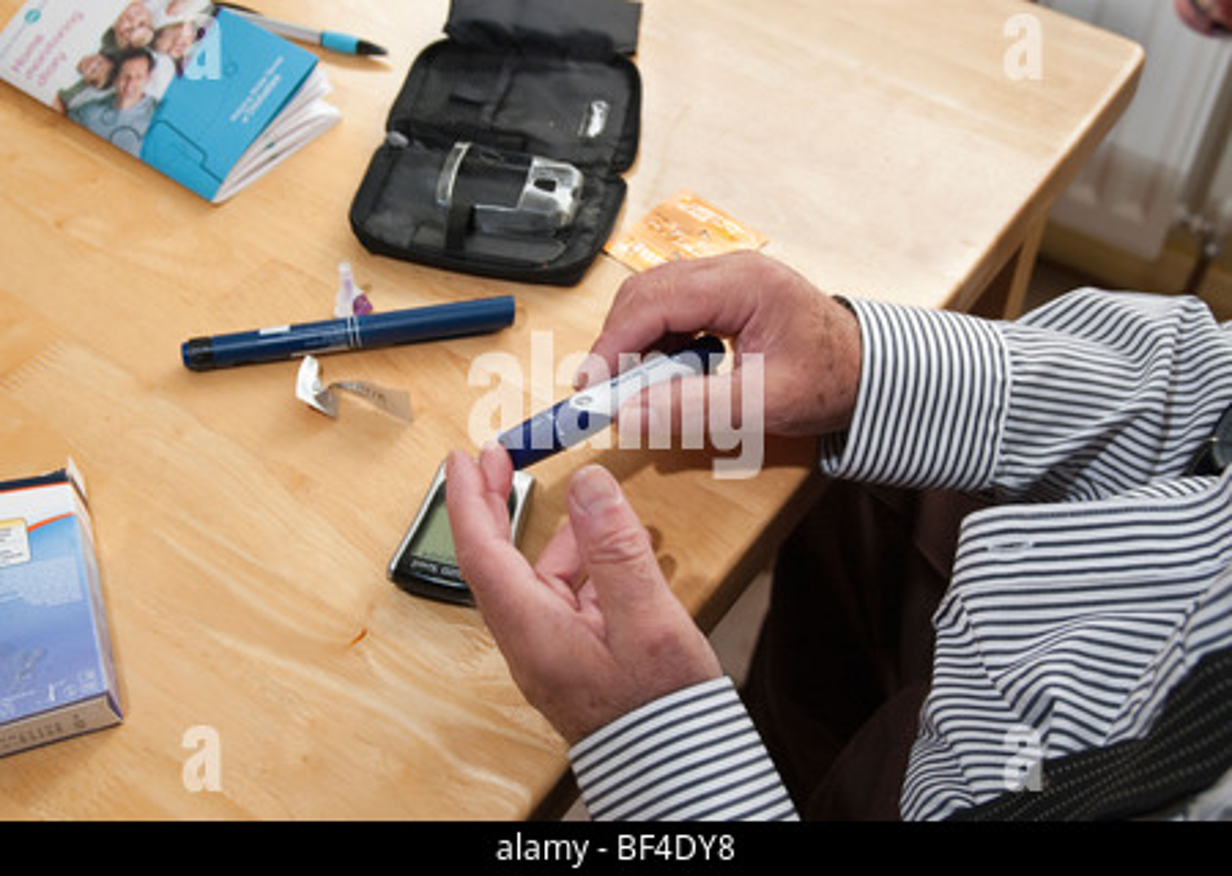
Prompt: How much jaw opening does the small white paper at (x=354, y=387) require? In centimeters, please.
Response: 1.7

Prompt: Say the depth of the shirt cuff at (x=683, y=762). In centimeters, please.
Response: 74.4

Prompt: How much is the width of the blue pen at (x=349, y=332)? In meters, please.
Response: 0.015

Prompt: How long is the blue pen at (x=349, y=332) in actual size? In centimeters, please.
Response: 16.0

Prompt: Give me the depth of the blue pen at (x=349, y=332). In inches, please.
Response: 34.1

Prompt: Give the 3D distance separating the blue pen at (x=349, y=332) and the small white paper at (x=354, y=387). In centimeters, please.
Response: 3.1

